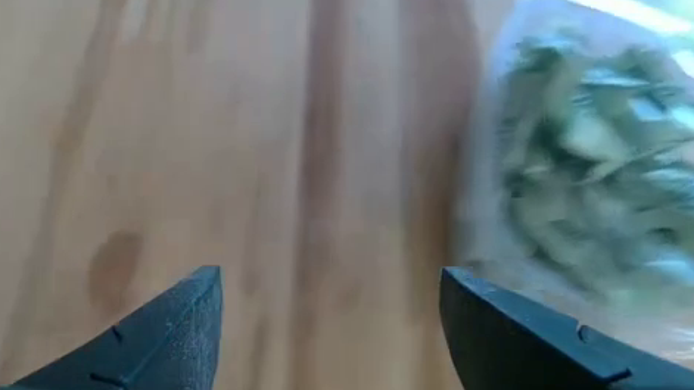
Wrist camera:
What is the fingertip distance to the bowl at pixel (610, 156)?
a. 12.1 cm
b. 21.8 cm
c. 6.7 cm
a
